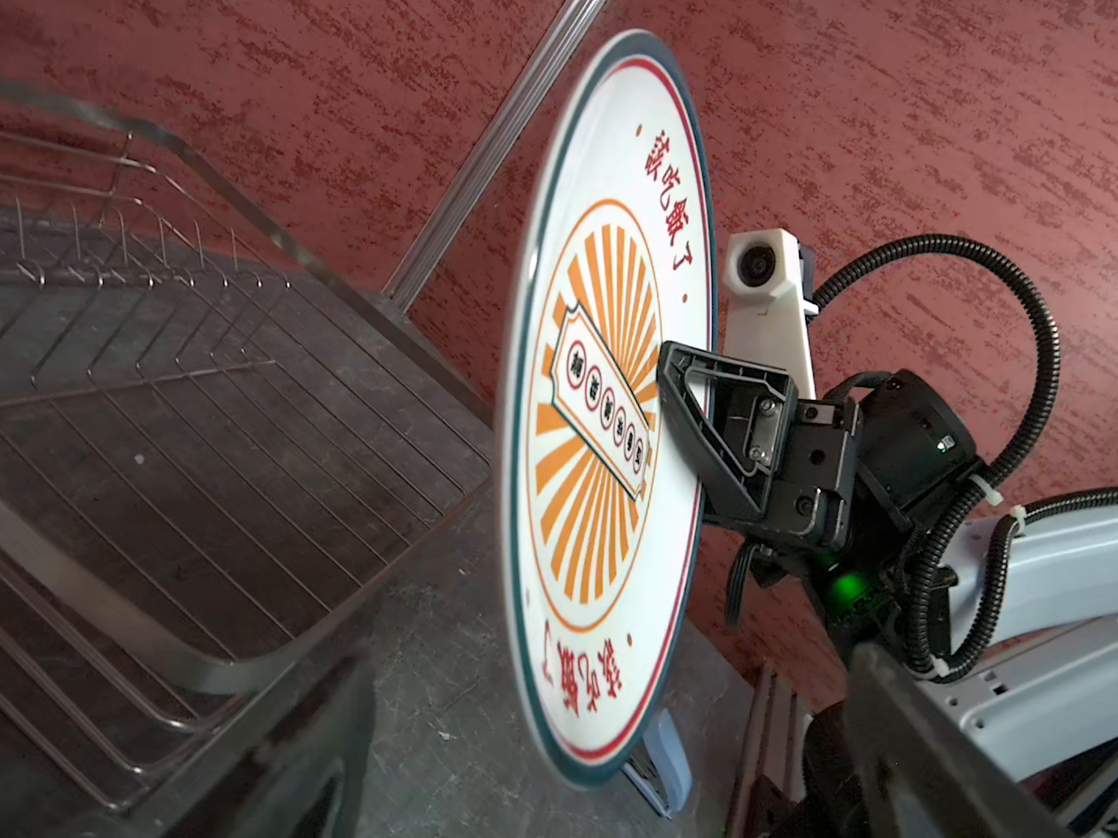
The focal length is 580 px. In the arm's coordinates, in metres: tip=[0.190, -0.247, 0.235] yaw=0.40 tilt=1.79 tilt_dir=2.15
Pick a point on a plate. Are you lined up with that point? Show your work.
Plate: at (596, 413)
Where the gripper would land, going straight down: below the image
Gap right in the image ≈ -0.016 m
Gap up in the image ≈ 0.071 m
Image right, in the arm's axes = (cos(yaw), sin(yaw)) = (cos(0.40), sin(0.40)) = (0.921, 0.389)
Image up, in the arm's axes = (-sin(yaw), cos(yaw)) = (-0.389, 0.921)
Move = gap right × image right + gap up × image up = -0.016 × (0.921, 0.389) + 0.071 × (-0.389, 0.921) = (-0.042, 0.059) m
Target = tip + move = (0.190, -0.247) + (-0.042, 0.059) = (0.148, -0.188) m
Length of the move = √((-0.042)² + 0.059²) = 0.072 m
Lined up (within 0.02 m)? 0.072 ≥ 0.02, so no
